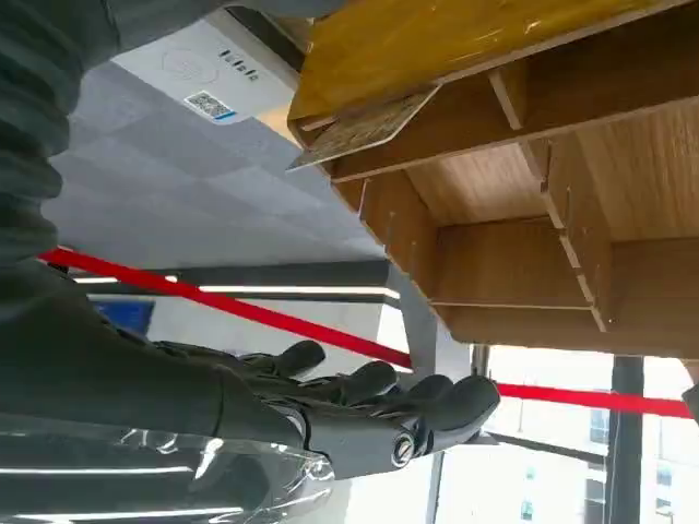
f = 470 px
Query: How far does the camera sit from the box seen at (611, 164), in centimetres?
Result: 21.5cm.
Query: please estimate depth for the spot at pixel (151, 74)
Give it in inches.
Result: 10.6in.
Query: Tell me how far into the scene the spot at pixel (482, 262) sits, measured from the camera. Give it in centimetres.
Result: 27.4cm.
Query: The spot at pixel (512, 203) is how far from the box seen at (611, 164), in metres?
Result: 0.058m.
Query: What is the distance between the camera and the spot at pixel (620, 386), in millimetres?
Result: 3119mm.
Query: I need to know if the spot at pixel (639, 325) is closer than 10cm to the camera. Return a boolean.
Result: False
